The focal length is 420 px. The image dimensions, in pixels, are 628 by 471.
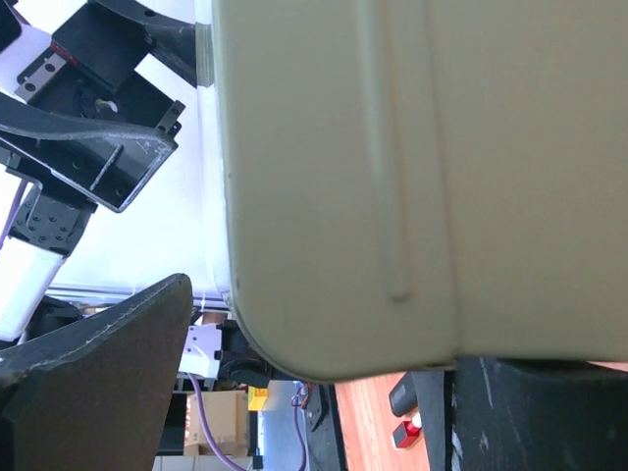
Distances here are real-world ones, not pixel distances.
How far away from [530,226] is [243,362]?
57.2 cm

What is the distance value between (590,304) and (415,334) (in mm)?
31

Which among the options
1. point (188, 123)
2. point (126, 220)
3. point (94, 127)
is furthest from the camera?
point (126, 220)

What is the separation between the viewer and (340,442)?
52.5cm

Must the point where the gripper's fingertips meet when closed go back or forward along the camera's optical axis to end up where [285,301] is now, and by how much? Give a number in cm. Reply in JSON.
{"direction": "back", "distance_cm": 7.5}

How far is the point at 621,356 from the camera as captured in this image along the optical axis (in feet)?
0.24

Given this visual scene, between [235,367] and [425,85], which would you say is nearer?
[425,85]

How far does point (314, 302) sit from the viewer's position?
75 millimetres

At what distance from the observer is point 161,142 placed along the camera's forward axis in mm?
229

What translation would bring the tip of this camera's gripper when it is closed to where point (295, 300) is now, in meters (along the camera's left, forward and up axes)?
(-0.004, -0.075, 0.006)

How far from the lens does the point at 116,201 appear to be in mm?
275

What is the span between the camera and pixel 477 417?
0.08 m

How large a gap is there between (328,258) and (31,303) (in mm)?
505

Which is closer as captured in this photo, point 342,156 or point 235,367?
point 342,156

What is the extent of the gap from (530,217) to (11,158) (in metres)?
0.40

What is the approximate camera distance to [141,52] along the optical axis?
0.31 metres

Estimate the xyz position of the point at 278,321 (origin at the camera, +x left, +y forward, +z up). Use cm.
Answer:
(0.6, 7.4, -1.5)

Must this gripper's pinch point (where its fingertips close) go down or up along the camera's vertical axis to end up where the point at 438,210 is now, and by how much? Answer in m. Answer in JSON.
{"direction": "up", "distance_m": 0.022}

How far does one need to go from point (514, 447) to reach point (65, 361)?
7.7cm

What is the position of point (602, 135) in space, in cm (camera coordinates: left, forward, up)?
(-5.2, 7.6, 1.8)

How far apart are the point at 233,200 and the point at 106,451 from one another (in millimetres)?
62

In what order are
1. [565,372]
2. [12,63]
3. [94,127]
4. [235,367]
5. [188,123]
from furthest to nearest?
[188,123]
[235,367]
[12,63]
[94,127]
[565,372]

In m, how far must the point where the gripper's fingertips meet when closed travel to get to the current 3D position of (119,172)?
0.17

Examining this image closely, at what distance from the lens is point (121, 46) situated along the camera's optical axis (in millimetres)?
302

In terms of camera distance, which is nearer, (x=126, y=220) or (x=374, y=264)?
(x=374, y=264)

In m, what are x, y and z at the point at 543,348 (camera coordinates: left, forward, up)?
(-0.040, 0.073, -0.020)

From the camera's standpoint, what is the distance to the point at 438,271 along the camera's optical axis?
0.245ft
